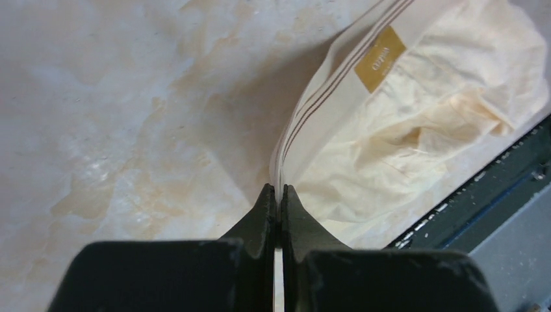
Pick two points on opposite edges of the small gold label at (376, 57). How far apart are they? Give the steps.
Physical size ≈ 2.3 cm
Edge pixels: (368, 50), (391, 68)
Size in the image = √((391 - 368)² + (68 - 50)²) = 29 px
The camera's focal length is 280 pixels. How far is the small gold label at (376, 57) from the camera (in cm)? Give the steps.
Distance from the camera = focal length × physical size / size in the image = 280 × 2.3 / 29 = 22.2 cm
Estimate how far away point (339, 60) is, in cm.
20.3
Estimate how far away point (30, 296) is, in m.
0.191
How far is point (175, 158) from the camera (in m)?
0.194
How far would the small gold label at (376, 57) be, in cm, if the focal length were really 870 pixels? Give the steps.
Distance from the camera = focal length × physical size / size in the image = 870 × 2.3 / 29 = 69.0 cm
